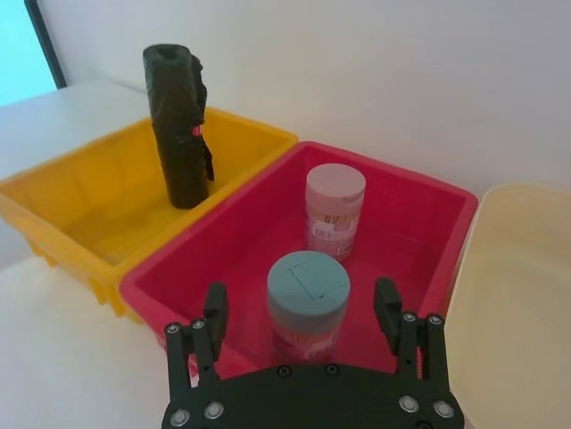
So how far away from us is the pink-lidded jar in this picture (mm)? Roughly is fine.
286mm.

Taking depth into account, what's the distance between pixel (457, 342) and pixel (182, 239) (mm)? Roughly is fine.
227mm.

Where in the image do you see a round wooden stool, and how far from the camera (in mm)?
Not in the image.

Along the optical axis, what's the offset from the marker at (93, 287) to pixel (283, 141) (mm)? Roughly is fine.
Not found.

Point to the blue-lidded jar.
(307, 304)

